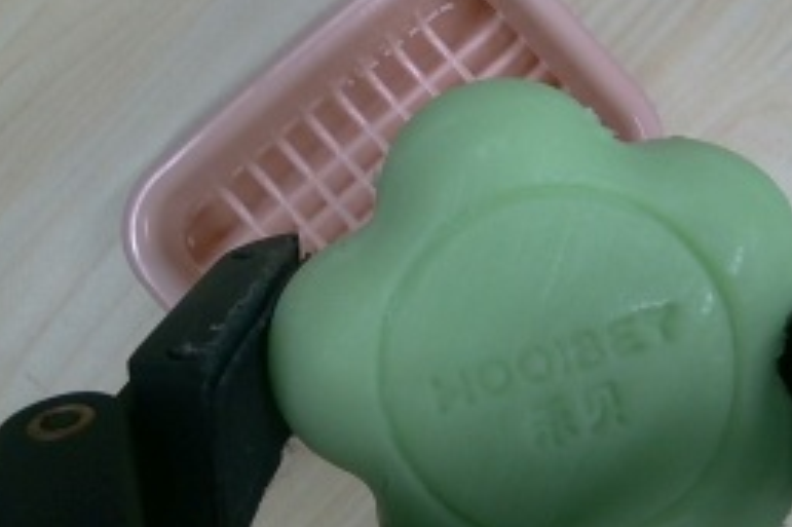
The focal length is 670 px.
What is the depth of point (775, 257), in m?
0.077
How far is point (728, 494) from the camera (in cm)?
7.8
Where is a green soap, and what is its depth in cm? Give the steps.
Position in the image: (525, 340)
Edge pixels: (272, 342), (781, 342)
Apparent span = 781 − 272 = 509 px
True span ≈ 5.9 cm
Depth = focal length × true span / apparent span = 670 × 5.9 / 509 = 7.8 cm
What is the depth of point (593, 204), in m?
0.073
